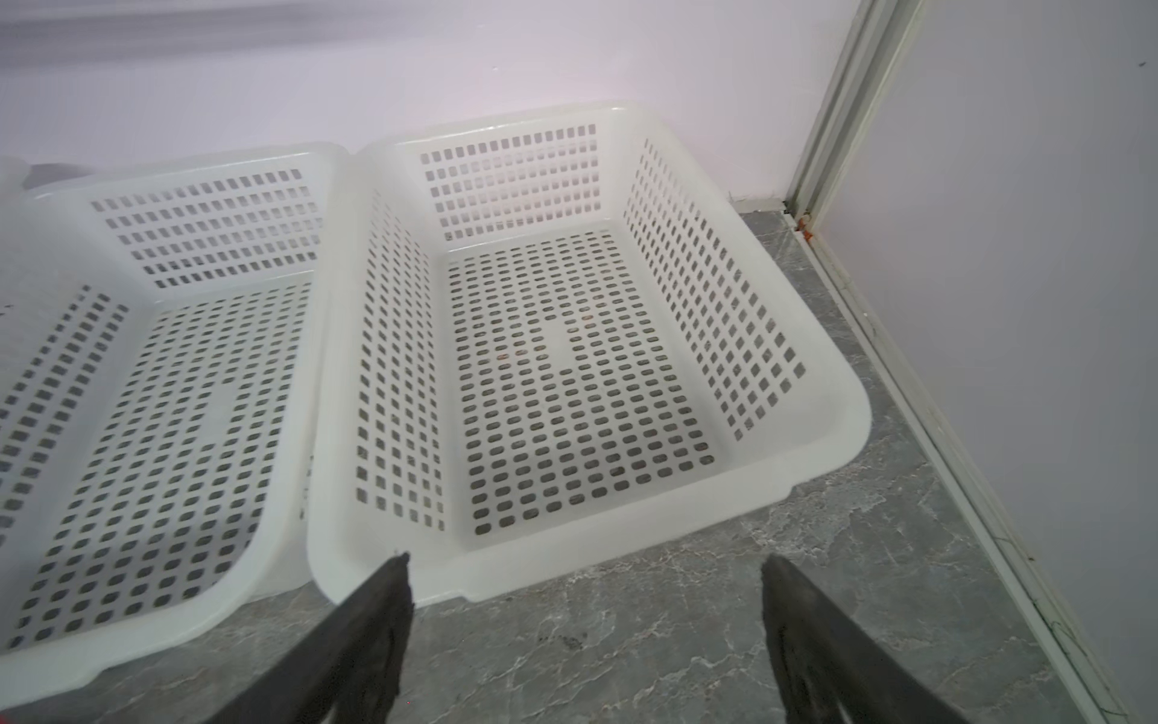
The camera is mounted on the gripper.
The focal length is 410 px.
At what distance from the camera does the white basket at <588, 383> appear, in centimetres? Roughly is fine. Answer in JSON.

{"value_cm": 32}

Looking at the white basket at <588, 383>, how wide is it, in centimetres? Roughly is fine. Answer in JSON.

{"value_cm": 26}

